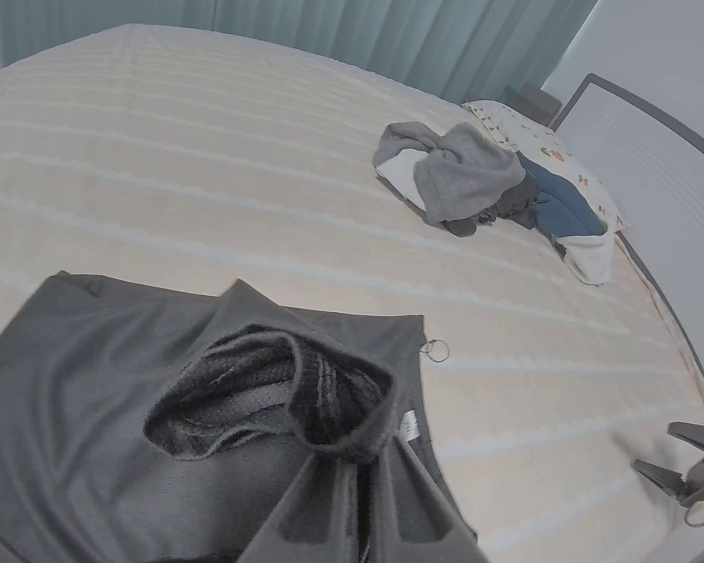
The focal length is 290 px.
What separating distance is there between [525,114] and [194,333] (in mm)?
1685

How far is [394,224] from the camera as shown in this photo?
34.7 centimetres

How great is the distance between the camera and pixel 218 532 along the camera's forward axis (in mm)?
114

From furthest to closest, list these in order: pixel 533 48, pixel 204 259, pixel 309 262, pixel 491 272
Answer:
pixel 533 48
pixel 491 272
pixel 309 262
pixel 204 259

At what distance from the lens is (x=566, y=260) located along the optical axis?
18.01 inches

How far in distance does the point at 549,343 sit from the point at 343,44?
4.860ft

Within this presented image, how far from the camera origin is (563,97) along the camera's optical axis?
106.3 cm

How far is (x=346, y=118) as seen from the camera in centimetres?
52.7

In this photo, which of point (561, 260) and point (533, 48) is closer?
point (561, 260)

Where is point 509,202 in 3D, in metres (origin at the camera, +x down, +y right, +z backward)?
(-0.135, 0.267, -0.440)

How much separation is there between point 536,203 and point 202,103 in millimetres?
622

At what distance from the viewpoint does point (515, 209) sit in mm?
469

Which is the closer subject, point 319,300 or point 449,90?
point 319,300

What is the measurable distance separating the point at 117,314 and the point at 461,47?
5.425 feet

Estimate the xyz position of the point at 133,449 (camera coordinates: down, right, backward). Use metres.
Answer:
(0.095, -0.125, -0.125)

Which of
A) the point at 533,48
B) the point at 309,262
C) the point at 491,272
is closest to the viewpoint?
the point at 309,262

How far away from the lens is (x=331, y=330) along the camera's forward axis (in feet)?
0.726

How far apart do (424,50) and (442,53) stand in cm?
9.1

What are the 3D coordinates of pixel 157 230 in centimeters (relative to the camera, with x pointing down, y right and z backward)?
(-4.7, -17.8, -23.3)

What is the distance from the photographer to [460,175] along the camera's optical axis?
1.105 feet

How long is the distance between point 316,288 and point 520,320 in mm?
248

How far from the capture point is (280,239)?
273mm

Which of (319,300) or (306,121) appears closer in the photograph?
(319,300)
